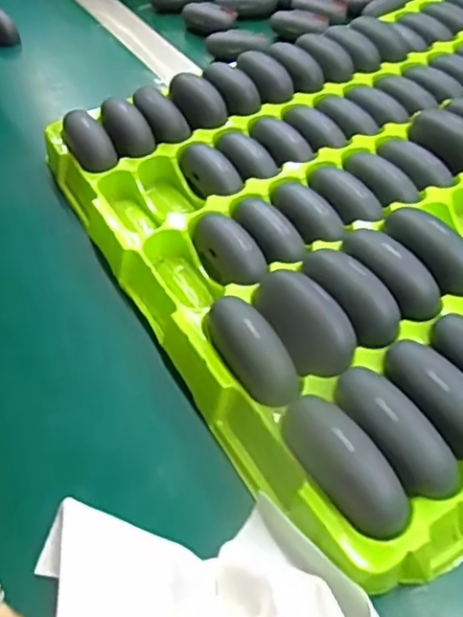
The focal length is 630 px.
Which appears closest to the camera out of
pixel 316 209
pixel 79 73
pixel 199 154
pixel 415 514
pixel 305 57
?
pixel 415 514

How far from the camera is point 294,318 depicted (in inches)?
13.48

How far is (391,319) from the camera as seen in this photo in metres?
0.33

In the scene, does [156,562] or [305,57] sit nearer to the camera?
[156,562]

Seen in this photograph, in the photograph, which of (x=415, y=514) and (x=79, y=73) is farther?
(x=79, y=73)

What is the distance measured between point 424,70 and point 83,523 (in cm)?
43.2

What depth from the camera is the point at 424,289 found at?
335 mm

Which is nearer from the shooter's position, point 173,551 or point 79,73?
point 173,551

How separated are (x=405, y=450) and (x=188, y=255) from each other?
190 millimetres

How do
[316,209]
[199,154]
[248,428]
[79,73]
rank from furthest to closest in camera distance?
[79,73] → [199,154] → [316,209] → [248,428]

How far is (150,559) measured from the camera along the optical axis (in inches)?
11.31

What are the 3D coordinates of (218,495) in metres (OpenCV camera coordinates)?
(-0.006, 0.088, 0.312)

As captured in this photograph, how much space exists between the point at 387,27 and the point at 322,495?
0.44 metres

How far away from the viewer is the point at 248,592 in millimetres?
273

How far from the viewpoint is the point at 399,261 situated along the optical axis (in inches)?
13.25

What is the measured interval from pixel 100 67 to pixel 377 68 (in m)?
0.39

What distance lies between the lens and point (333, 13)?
1.990 feet

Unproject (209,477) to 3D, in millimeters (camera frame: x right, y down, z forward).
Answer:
(-11, 81, 319)

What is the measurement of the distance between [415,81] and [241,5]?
0.780 ft

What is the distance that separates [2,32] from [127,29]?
14.7 centimetres

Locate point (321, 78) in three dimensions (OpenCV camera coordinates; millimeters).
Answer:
(75, -191, 502)

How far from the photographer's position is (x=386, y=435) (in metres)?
0.28

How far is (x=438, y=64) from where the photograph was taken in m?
0.52
